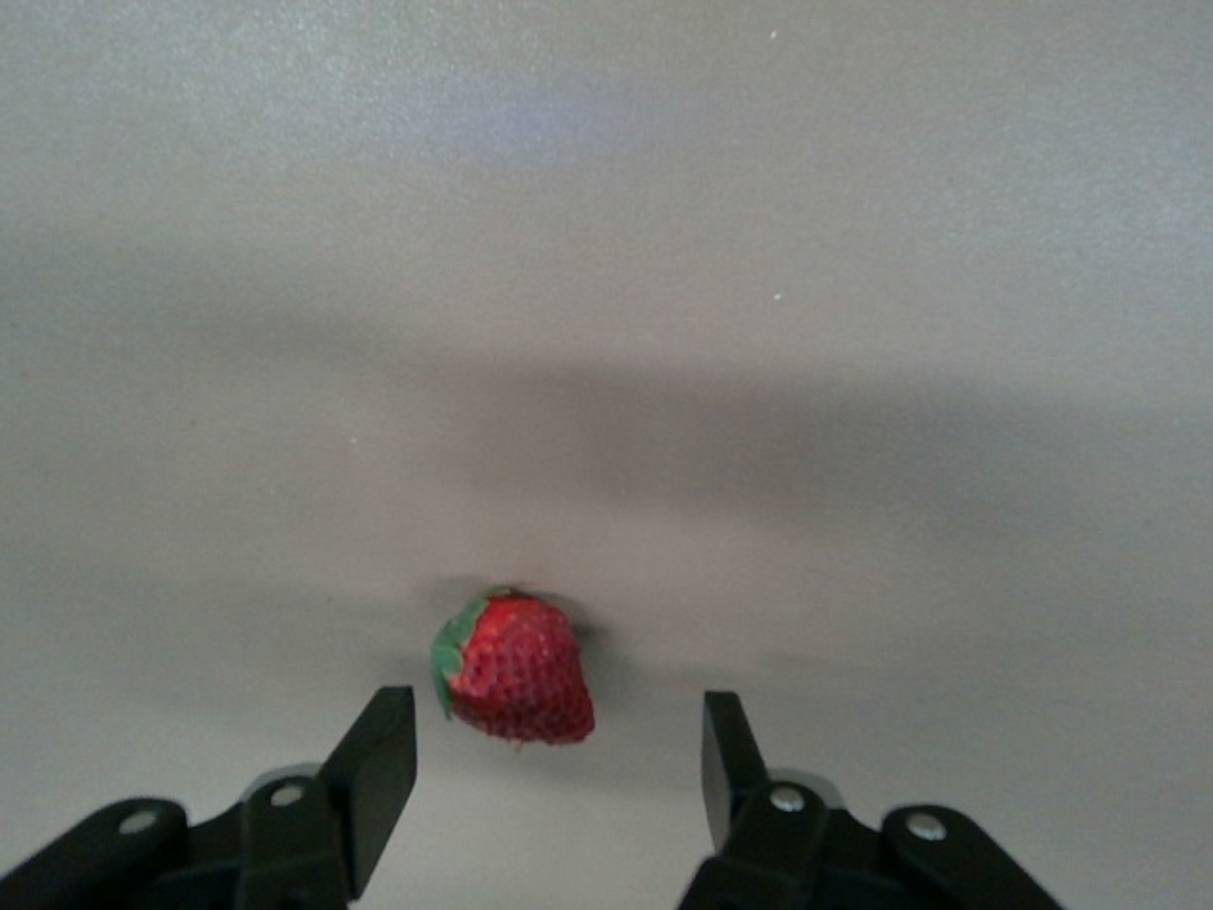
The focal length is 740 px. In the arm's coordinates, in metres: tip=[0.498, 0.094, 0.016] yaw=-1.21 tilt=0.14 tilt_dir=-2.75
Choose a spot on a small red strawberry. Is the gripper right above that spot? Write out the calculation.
Small red strawberry: pixel (503, 658)
Where the gripper would land: (562, 725)
Offset right in the picture ≈ -0.013 m
Offset up in the picture ≈ 0.018 m
Picture right, in the arm's axes = (cos(yaw), sin(yaw)) = (cos(-1.21), sin(-1.21)) = (0.353, -0.936)
Picture up, in the arm's axes = (-sin(yaw), cos(yaw)) = (0.936, 0.353)
Move = offset right * picture right + offset up * picture up = -0.013 * (0.353, -0.936) + 0.018 * (0.936, 0.353) = (0.012, 0.019) m
Goal = tip + move = (0.498, 0.094) + (0.012, 0.019) = (0.510, 0.113) m
Distance to move = sqrt(0.012^2 + 0.019^2) = 0.022 m
Lined up (within 0.02 m)? 0.022 >= 0.02, so no
